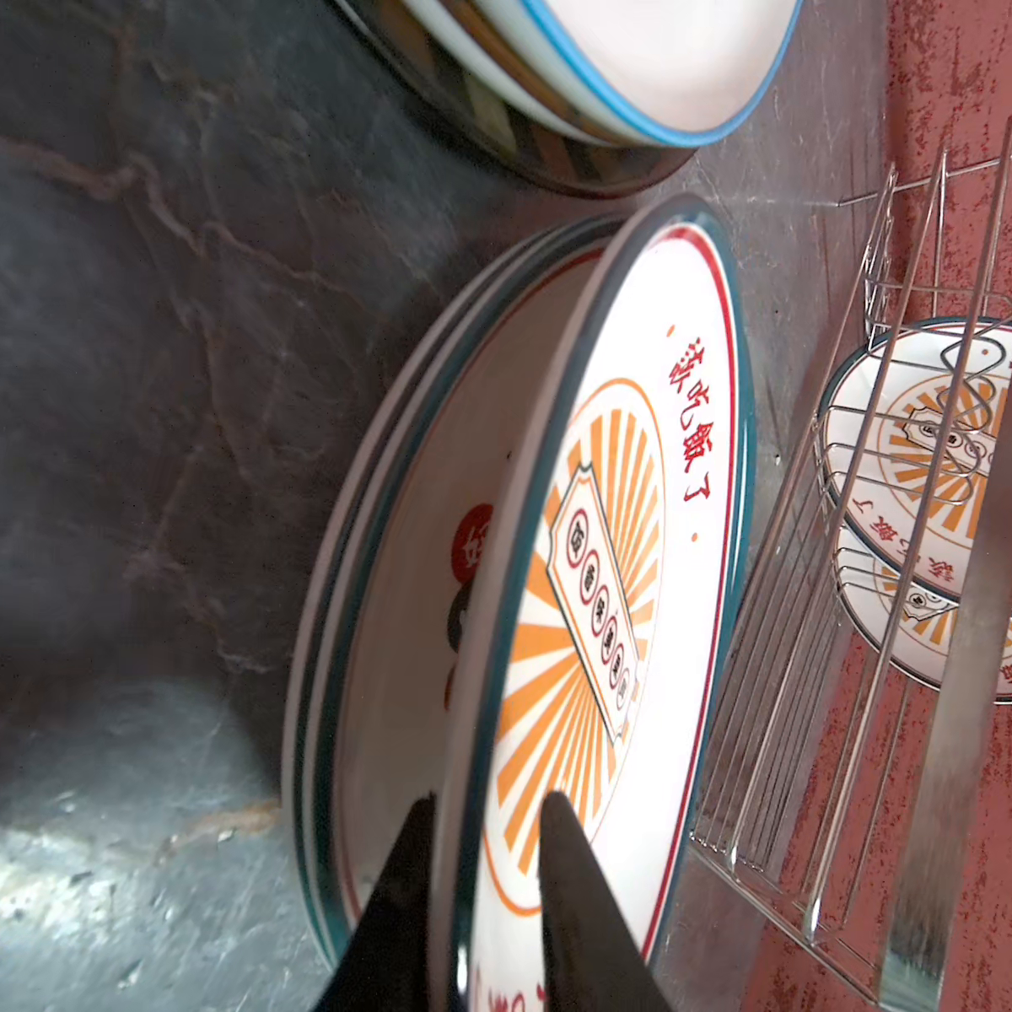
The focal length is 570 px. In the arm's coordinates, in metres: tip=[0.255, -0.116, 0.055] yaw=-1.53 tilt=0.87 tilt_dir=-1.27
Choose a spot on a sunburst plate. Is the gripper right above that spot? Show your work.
Sunburst plate: at (617, 525)
Going straight down, the gripper lands at: (321, 714)
Gap right in the image ≈ 0.082 m
Gap up in the image ≈ 0.026 m
Image right, in the arm's axes = (cos(yaw), sin(yaw)) = (cos(-1.53), sin(-1.53)) = (0.041, -0.999)
Image up, in the arm's axes = (-sin(yaw), cos(yaw)) = (0.999, 0.041)
Move = gap right * image right + gap up * image up = 0.082 * (0.041, -0.999) + 0.026 * (0.999, 0.041) = (0.029, -0.081) m
Goal = tip + move = (0.255, -0.116) + (0.029, -0.081) = (0.284, -0.197) m
Length of the move = sqrt(0.029^2 + (-0.081)^2) = 0.086 m
Lined up (within 0.02 m)? 0.086 >= 0.02, so no
